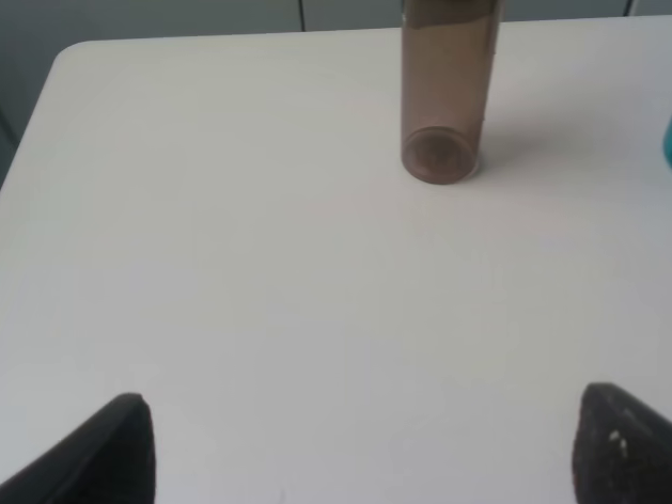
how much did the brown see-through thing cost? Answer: there's no way to tell its price from this photo.
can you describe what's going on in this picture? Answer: it's a view over a mostly bare white table, with a brownish translucent cylinder near the far edge and a bit of something teal cut off at the right. two dark gripper tips poke in from the bottom corners, and they aren't holding anything.
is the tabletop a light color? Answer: yes, the tabletop is white or close to it.
Say the depth of the spot at [276, 278]. Answer: Somewhere near 0.395 m.
